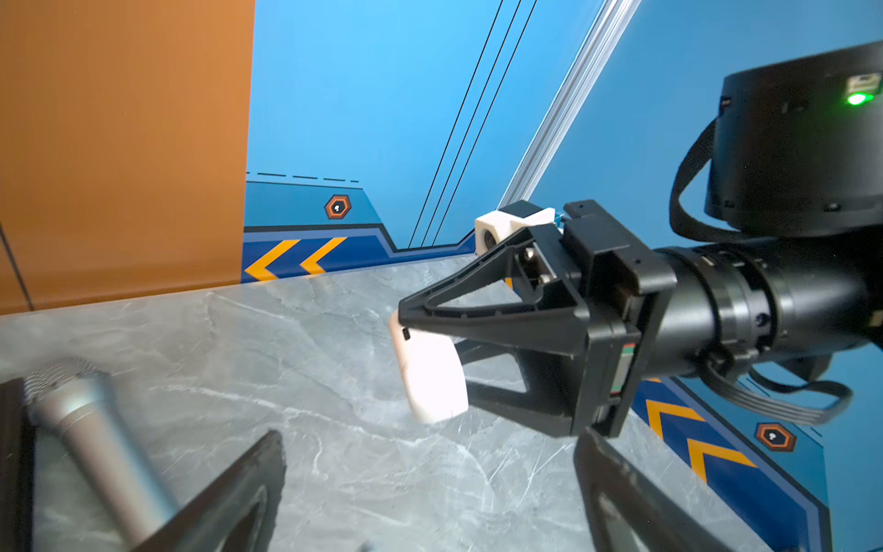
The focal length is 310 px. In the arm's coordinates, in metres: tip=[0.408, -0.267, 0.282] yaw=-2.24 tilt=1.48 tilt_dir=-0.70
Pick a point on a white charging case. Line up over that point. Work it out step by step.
White charging case: at (433, 382)
Where the gripper would land: below the picture
Offset right in the picture ≈ 0.012 m
Offset up in the picture ≈ 0.044 m
Picture right, in the arm's axes = (cos(yaw), sin(yaw)) = (cos(-2.24), sin(-2.24)) = (-0.620, -0.784)
Picture up, in the arm's axes = (-sin(yaw), cos(yaw)) = (0.784, -0.620)
Move = offset right × picture right + offset up × picture up = 0.012 × (-0.620, -0.784) + 0.044 × (0.784, -0.620) = (0.027, -0.037) m
Goal = tip + move = (0.408, -0.267) + (0.027, -0.037) = (0.435, -0.304) m
Distance to move = √(0.027² + (-0.037)²) = 0.046 m
Lined up to begin with (within 0.02 m)? 0.046 ≥ 0.02, so no
